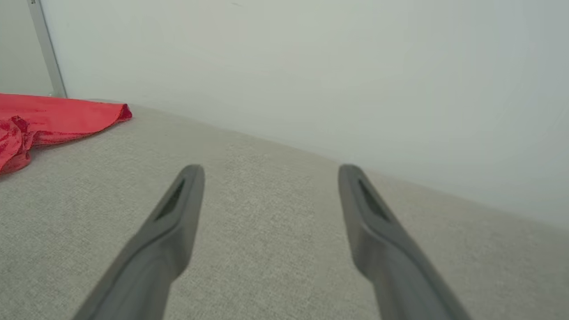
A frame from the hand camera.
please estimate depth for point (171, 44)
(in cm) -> Close to 70.3 cm.
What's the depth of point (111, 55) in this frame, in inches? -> Maybe 31.8 in.
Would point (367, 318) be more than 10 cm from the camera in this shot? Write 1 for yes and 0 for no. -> 1
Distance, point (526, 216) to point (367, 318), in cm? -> That's roughly 41.4 cm.
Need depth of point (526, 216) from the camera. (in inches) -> Approximately 20.7 in.
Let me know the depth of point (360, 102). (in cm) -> Point (360, 102) sits about 56.9 cm away.
